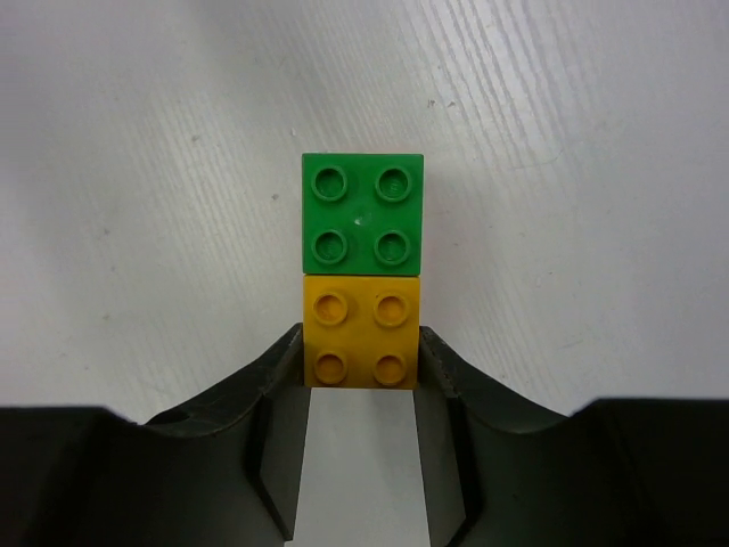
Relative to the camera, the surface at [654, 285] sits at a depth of 16.1 cm.
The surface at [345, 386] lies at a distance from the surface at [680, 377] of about 12.8 cm.
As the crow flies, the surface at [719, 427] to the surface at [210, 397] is 7.9 cm.
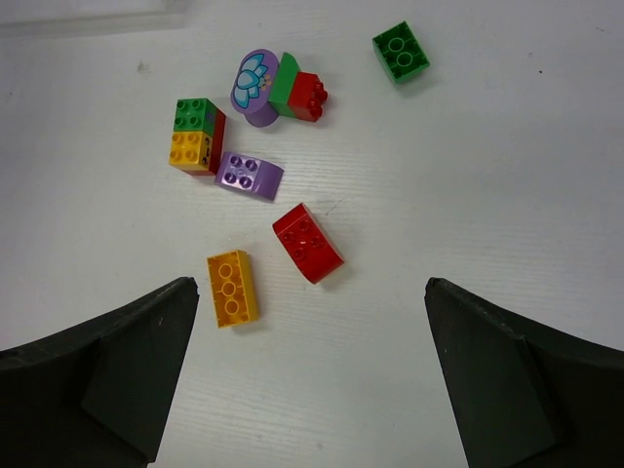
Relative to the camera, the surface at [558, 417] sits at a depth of 6.9 cm.
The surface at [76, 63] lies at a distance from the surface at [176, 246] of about 26.7 cm.
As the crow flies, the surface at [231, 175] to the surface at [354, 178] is 11.0 cm.
